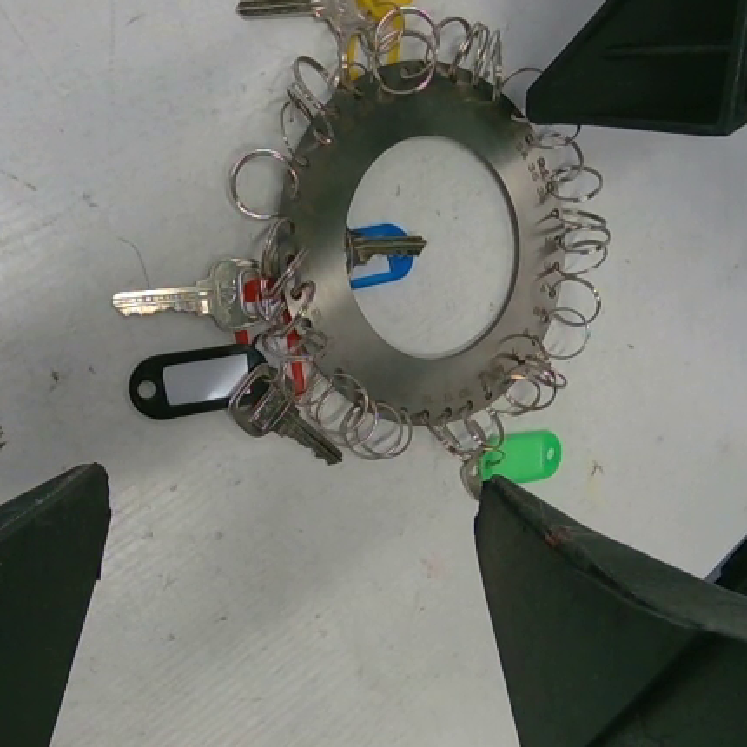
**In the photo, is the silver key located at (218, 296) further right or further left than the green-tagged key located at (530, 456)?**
left

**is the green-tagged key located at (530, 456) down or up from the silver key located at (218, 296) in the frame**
down

